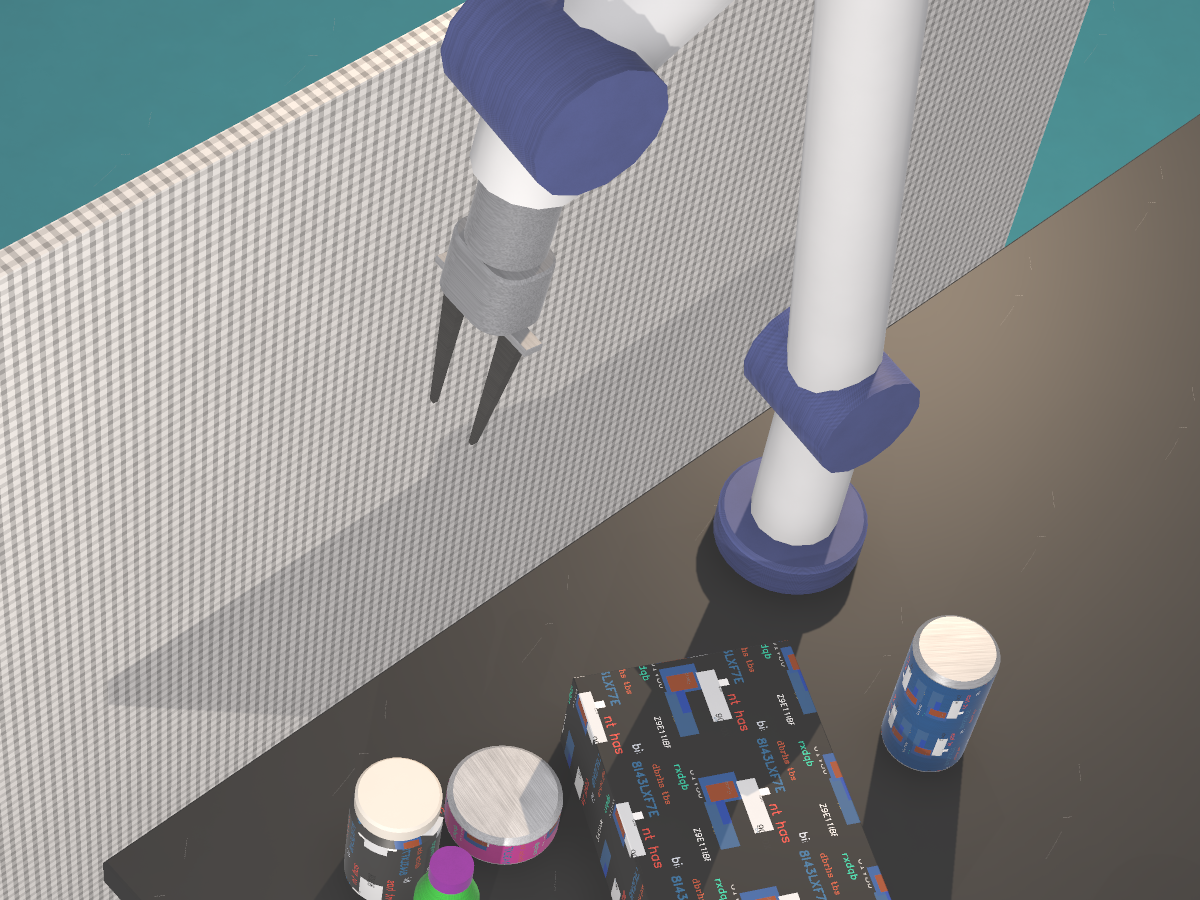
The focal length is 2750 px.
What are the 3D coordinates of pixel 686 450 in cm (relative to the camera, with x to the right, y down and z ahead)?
(8.8, 0.1, 280.5)

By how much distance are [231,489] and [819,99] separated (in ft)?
2.131

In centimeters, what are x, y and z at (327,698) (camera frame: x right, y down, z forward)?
(-25.5, 23.2, 257.3)

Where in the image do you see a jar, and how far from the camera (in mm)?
[392,829], 1892 mm

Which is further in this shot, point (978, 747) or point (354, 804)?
point (978, 747)

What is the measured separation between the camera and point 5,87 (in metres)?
3.314

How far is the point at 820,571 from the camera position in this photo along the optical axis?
7.117 ft

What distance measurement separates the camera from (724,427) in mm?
2838

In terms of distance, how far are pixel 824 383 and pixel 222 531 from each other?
524 millimetres

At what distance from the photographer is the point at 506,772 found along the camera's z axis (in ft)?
6.605

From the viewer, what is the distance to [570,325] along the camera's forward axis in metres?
2.430

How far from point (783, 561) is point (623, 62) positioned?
711 millimetres

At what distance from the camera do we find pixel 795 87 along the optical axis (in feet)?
8.016

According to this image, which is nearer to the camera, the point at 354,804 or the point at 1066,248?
the point at 354,804

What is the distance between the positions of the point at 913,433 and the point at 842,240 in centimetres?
46.4

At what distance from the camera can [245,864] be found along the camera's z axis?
197.9 centimetres

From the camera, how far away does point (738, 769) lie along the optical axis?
6.496ft
